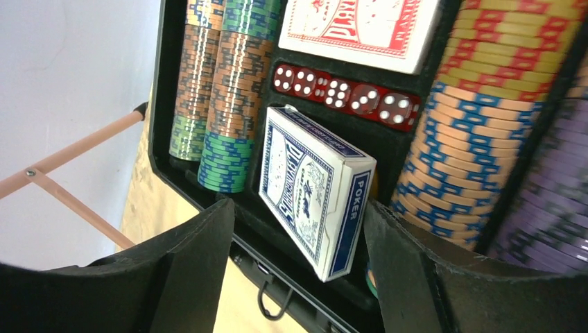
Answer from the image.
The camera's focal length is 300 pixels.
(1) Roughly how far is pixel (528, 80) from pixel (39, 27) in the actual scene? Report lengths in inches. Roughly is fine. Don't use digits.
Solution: Sixteen inches.
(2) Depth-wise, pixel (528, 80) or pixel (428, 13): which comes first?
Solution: Pixel (528, 80).
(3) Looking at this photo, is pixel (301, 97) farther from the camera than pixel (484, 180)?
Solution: Yes.
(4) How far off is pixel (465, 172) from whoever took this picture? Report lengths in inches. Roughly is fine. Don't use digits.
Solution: Five inches.
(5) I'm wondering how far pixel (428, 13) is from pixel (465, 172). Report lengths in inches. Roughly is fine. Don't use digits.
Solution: Three inches.
